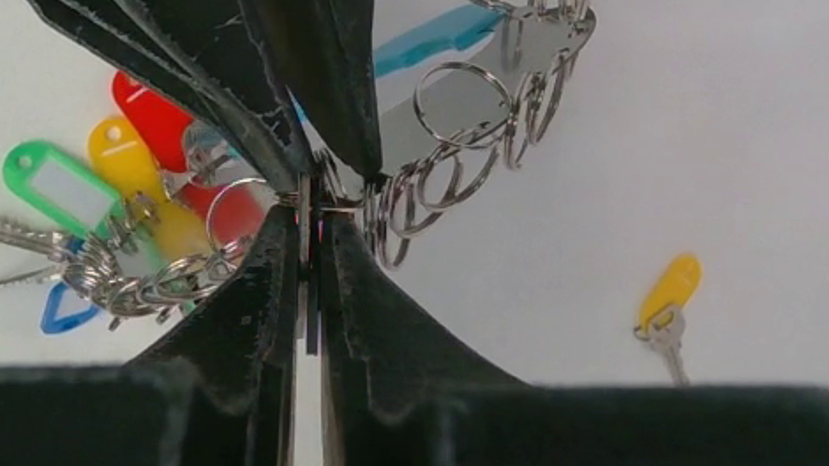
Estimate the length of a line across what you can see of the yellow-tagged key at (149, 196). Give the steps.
Real span ≈ 6.0 cm
Edge pixels: (98, 126), (190, 253)
Span in the image = √((190 − 98)² + (253 − 126)²) = 157 px
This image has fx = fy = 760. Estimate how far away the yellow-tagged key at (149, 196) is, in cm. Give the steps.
Depth = focal length × real span / span in the image = 760 × 6.0 / 157 = 29.0 cm
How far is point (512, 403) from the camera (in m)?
0.033
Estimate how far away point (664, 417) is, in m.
0.033
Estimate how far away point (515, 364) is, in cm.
36.0
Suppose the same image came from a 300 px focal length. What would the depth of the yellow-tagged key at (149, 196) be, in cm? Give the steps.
Depth = focal length × real span / span in the image = 300 × 6.0 / 157 = 11.5 cm
